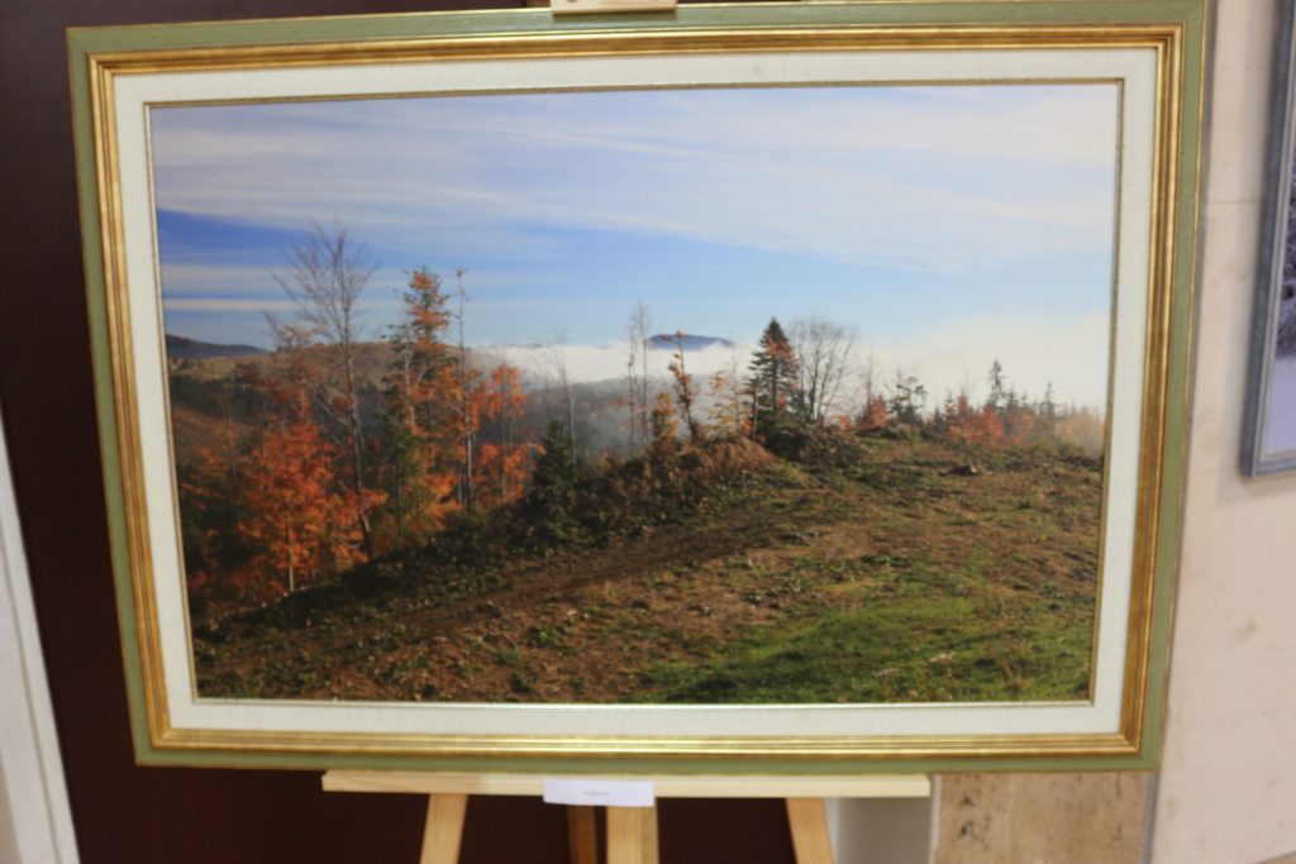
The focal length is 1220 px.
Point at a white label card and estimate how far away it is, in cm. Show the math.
Location: (598, 792)
Endpoints: (544, 791), (652, 795)
Apparent span = sqrt((652 - 544)^2 + (795 - 791)^2) = 108 px
True span: about 10.2 cm
Distance = focal length * true span / apparent span = 1220 * 10.2 / 108 = 115.2 cm
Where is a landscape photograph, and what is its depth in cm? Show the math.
Location: (642, 394)
Endpoints: (168, 394), (1109, 387)
Apparent span = sqrt((1109 - 168)^2 + (394 - 387)^2) = 941 px
True span: about 87.2 cm
Distance = focal length * true span / apparent span = 1220 * 87.2 / 941 = 113.1 cm
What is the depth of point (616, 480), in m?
1.15
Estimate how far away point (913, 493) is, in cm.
114.5
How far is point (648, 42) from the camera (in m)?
1.08
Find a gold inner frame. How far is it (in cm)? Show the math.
Location: (657, 47)
Endpoints: (113, 381), (1163, 381)
Apparent span = 1163 - 113 = 1050 px
True span: about 95.1 cm
Distance = focal length * true span / apparent span = 1220 * 95.1 / 1050 = 110.5 cm
